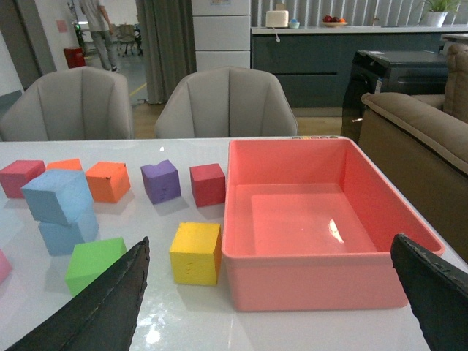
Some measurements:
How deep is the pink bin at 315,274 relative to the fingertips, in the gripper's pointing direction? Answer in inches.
Approx. 5.9 in.
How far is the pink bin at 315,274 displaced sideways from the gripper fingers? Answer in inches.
Right by 3.2 in.
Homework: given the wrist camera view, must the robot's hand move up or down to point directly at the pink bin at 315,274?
Down.
